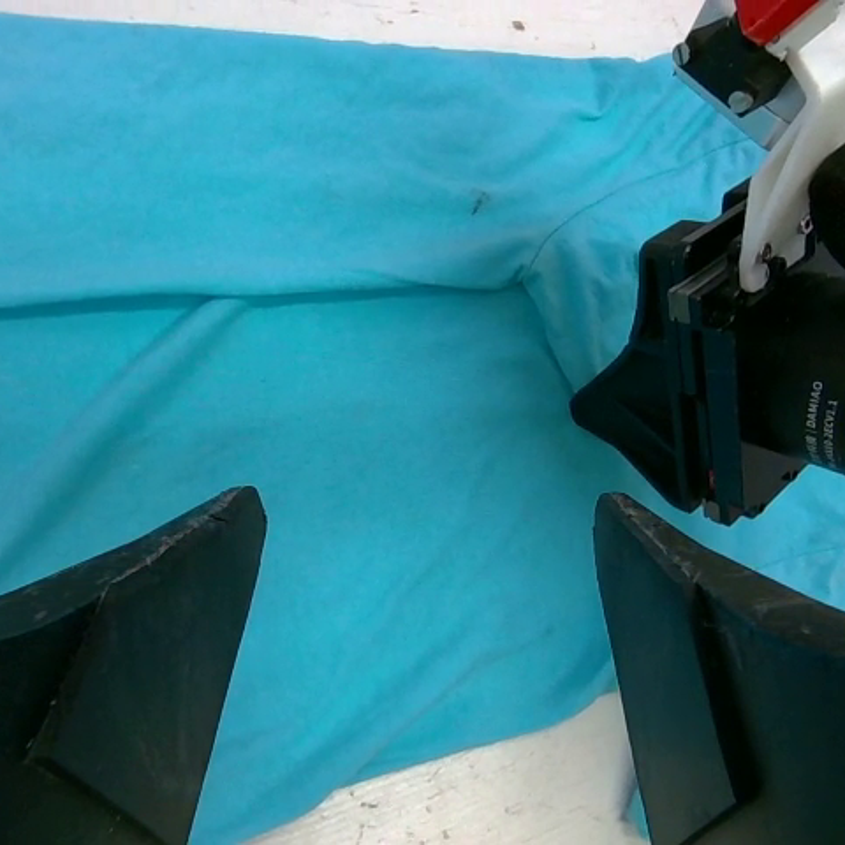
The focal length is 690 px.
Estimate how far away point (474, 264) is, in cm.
29.8
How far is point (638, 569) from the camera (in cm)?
11.5
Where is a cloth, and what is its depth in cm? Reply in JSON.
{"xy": [324, 273], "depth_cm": 27.2}
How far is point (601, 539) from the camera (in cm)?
14.5
